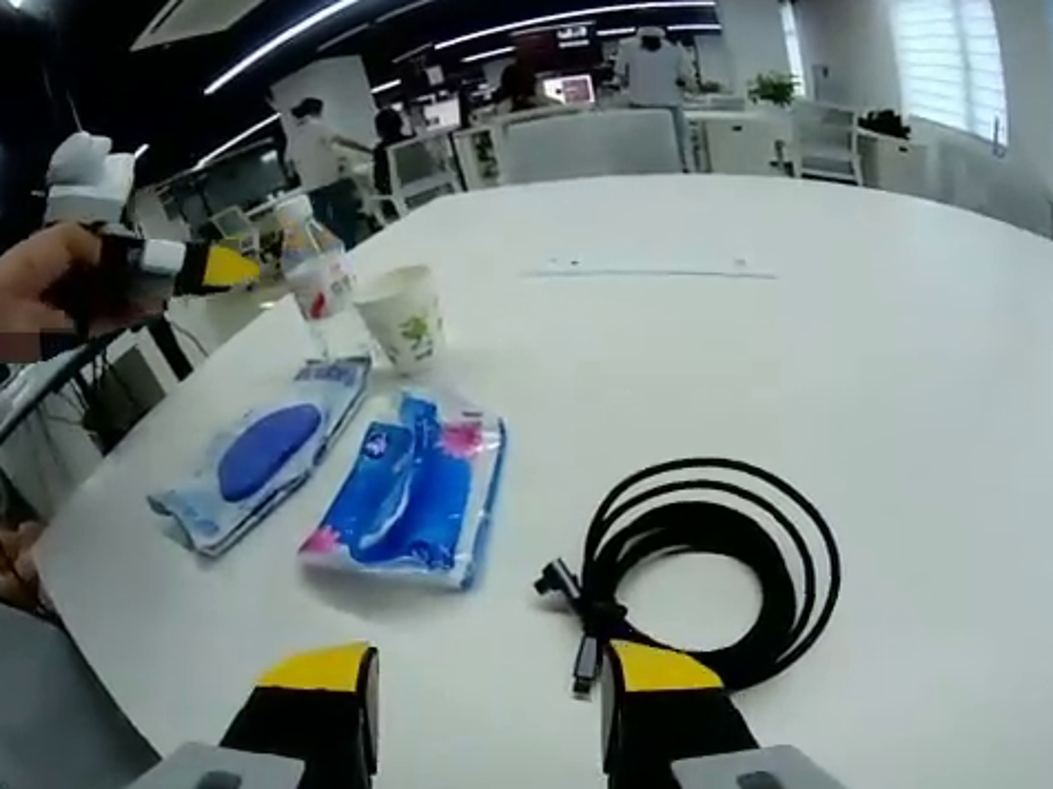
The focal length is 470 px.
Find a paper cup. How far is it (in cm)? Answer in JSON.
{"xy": [397, 302], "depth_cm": 35.9}
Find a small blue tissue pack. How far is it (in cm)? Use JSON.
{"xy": [260, 462], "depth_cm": 34.6}
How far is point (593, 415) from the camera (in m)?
0.305
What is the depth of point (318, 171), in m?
3.109
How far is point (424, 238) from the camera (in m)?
0.785
